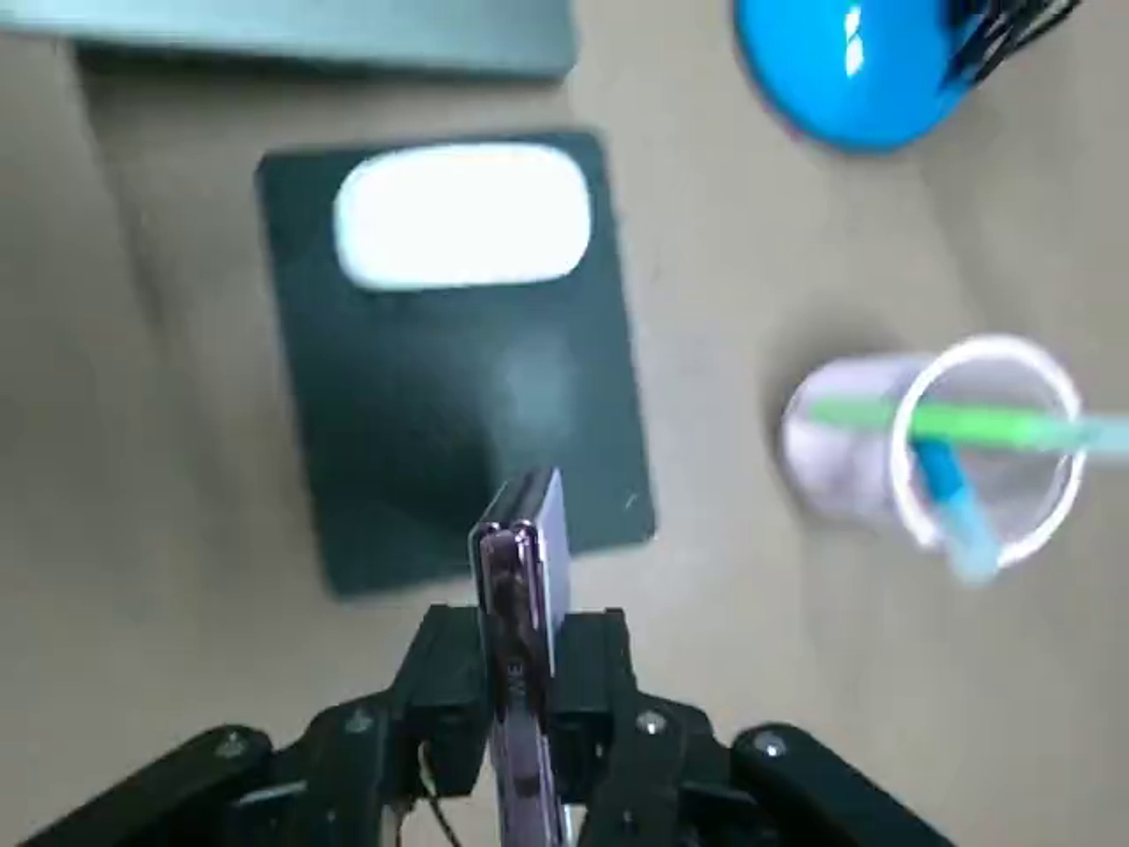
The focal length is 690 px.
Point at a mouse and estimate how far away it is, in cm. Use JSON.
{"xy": [463, 217], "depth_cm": 29.7}
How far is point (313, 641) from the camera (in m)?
0.318
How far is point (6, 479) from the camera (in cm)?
29.2
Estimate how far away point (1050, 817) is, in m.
0.399
